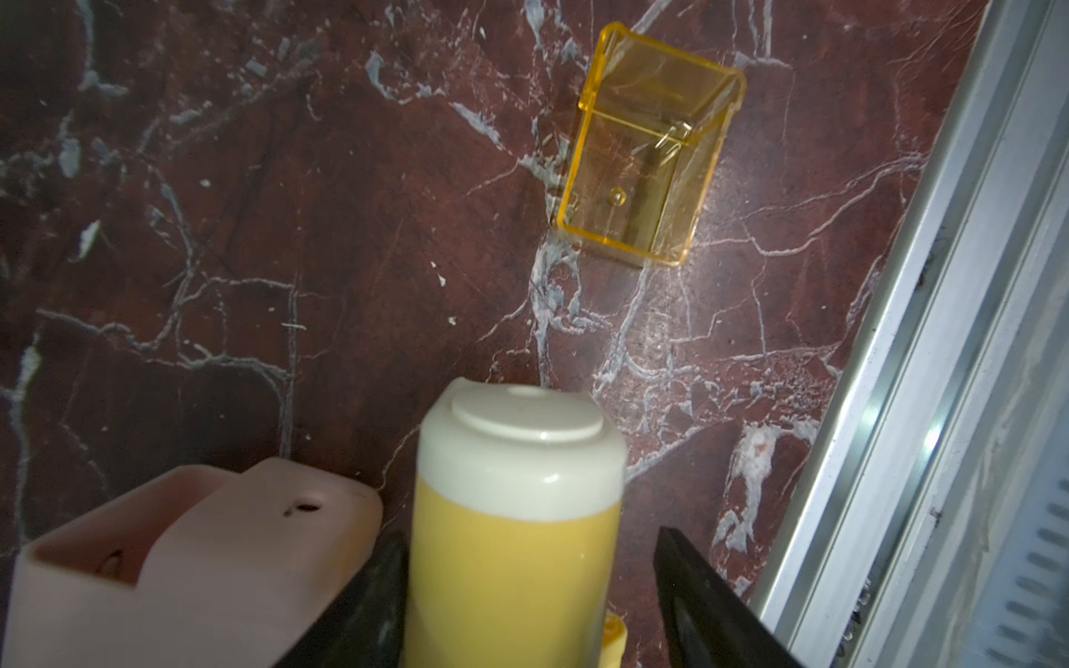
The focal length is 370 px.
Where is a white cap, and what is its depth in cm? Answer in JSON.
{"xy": [521, 448], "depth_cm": 6.7}
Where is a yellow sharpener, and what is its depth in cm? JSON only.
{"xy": [658, 101], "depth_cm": 14.2}
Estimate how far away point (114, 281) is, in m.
0.141
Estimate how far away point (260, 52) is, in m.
0.138
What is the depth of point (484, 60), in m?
0.143
